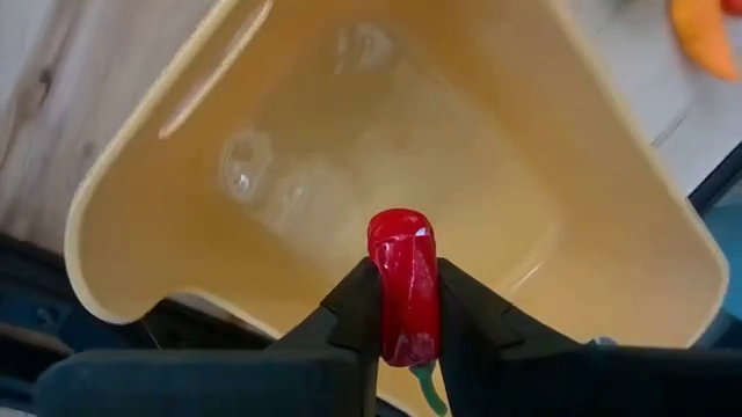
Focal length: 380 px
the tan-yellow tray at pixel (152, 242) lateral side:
Left
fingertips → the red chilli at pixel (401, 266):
22 millimeters
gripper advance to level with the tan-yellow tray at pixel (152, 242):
20 millimeters
